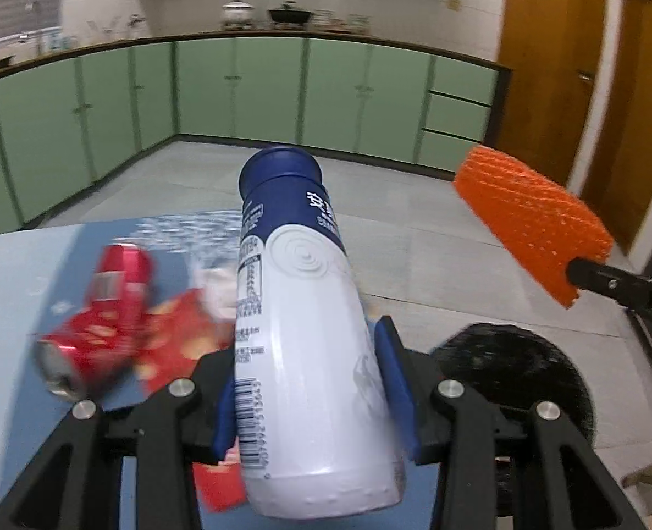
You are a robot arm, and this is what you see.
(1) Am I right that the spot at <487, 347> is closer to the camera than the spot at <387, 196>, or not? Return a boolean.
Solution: True
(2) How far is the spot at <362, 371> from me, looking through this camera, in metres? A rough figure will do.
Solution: 0.09
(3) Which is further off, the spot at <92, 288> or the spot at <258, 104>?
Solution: spot at <258, 104>
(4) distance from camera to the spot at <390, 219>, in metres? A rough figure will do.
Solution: 1.51
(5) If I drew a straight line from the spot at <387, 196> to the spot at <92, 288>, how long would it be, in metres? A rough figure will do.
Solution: 1.59
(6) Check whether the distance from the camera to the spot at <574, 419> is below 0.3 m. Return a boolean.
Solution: False
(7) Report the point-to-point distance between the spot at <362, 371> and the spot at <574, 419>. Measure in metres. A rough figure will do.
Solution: 0.62
